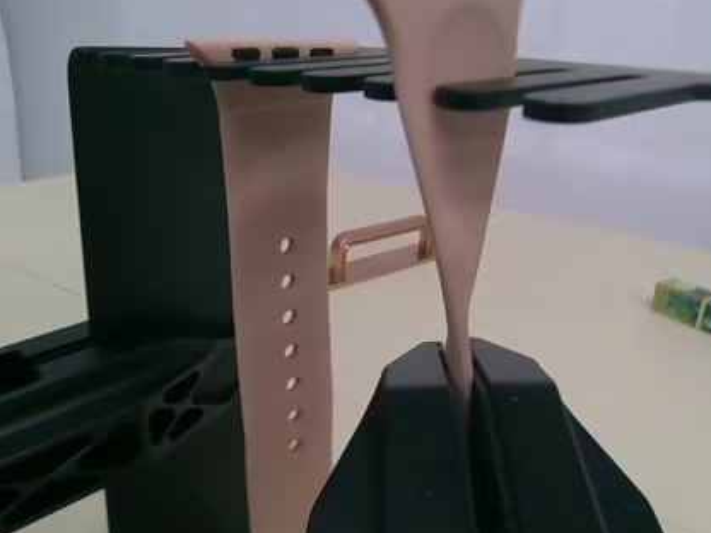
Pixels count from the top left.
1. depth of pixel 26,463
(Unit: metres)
roughly 0.113 m
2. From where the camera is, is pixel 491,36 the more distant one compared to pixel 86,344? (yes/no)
no
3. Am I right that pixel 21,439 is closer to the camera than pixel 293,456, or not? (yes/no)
yes
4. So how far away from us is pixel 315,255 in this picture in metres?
roughly 0.126 m
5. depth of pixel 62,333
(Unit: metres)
roughly 0.136 m
